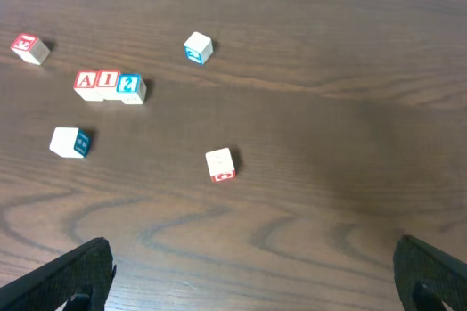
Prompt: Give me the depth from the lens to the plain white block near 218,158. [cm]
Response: 35.7

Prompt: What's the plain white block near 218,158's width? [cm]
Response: 3.0

